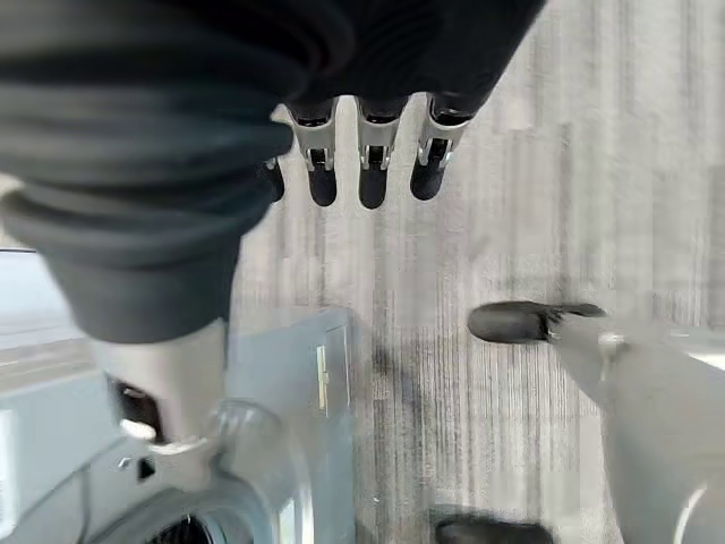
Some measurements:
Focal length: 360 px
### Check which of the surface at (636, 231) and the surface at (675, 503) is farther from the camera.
the surface at (636, 231)

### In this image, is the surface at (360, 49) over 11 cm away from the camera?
no

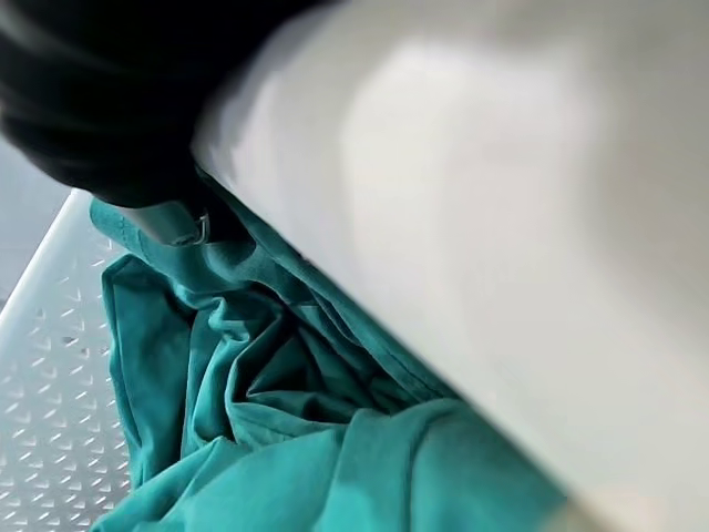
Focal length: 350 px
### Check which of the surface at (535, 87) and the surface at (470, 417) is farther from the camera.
the surface at (470, 417)

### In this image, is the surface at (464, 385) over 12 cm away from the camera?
no

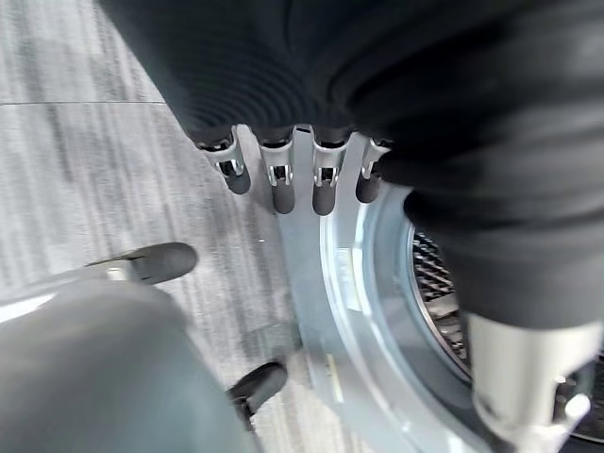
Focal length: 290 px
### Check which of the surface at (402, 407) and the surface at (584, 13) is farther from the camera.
the surface at (402, 407)

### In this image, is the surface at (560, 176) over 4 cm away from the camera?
yes

